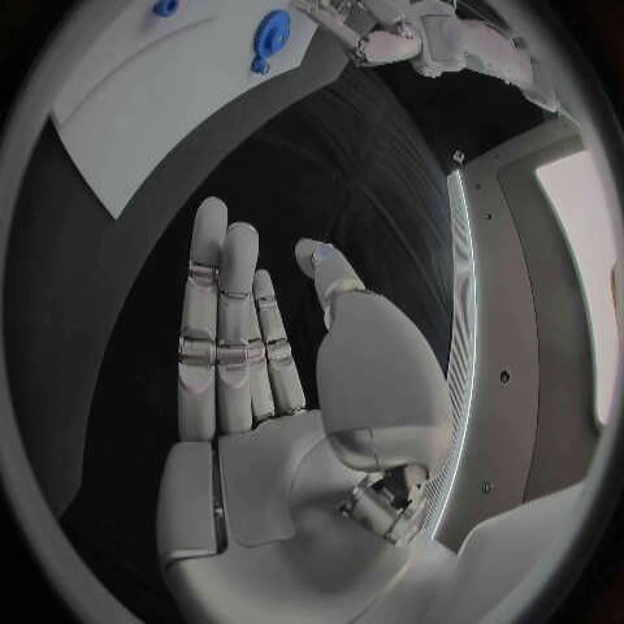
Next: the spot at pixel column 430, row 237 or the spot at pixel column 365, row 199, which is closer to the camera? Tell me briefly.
The spot at pixel column 365, row 199, I think.
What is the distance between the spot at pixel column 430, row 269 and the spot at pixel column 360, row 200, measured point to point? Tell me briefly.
~95 centimeters
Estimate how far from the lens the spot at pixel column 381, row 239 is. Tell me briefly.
It's about 98 centimeters away.
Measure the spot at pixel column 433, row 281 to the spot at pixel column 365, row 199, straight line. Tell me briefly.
roughly 97 centimeters
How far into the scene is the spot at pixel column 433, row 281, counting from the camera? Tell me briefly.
Roughly 136 centimeters from the viewpoint.
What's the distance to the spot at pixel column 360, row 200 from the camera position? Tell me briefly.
91 centimeters or so.
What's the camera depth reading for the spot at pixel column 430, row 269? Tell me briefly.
It's roughly 134 centimeters from the lens.
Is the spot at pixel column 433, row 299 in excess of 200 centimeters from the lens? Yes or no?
no
